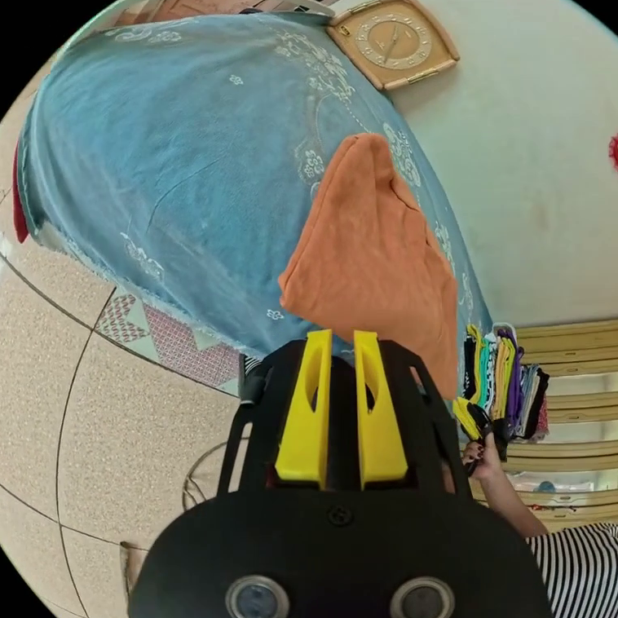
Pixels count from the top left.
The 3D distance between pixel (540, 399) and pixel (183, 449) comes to 1.772 meters.
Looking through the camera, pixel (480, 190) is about 0.955 meters away.
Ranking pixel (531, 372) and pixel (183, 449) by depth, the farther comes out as pixel (531, 372).
